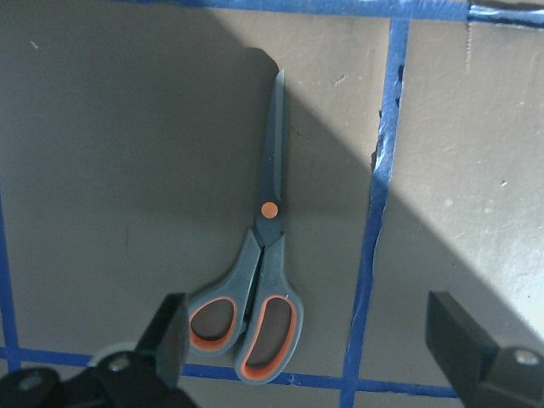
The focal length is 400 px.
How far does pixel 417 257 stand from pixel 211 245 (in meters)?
0.129

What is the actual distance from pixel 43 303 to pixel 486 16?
0.321 m

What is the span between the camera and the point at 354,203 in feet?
0.786

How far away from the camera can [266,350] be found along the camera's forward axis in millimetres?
264

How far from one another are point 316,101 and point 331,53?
0.087 feet

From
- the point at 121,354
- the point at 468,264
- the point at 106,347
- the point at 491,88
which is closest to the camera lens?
the point at 121,354

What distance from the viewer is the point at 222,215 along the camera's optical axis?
0.804ft

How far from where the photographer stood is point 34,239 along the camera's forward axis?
0.834ft

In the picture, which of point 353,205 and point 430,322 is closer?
point 430,322

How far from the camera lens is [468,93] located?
221mm

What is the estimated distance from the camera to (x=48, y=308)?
266mm

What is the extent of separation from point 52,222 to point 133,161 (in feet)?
0.224

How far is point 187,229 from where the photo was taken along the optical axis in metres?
0.248

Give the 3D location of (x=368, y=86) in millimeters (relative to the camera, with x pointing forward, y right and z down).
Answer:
(223, 50, -65)

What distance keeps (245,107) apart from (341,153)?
62 millimetres

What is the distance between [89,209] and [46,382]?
0.574 feet

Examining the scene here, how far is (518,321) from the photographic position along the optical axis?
255 mm

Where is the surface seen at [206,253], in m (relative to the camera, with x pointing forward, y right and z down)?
(0.252, -0.046, 0.032)

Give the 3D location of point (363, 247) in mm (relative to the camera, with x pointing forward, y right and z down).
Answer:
(247, 52, 28)

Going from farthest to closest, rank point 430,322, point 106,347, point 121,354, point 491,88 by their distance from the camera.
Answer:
point 106,347 → point 491,88 → point 430,322 → point 121,354

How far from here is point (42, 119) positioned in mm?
234

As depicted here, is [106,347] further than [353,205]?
Yes

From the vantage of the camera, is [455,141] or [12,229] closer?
[455,141]
